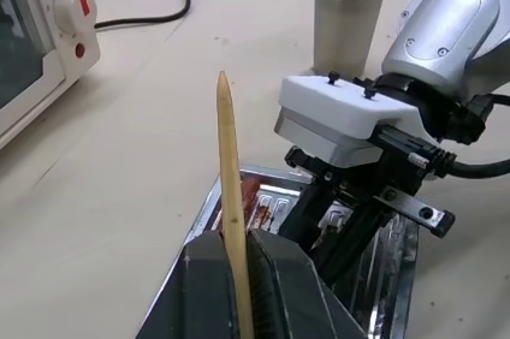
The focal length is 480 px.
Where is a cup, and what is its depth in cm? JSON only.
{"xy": [344, 17], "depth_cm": 40.1}
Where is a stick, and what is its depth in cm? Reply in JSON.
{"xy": [232, 218], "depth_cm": 9.8}
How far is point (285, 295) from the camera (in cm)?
7.1
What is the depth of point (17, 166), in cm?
39.2
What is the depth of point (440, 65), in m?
0.241
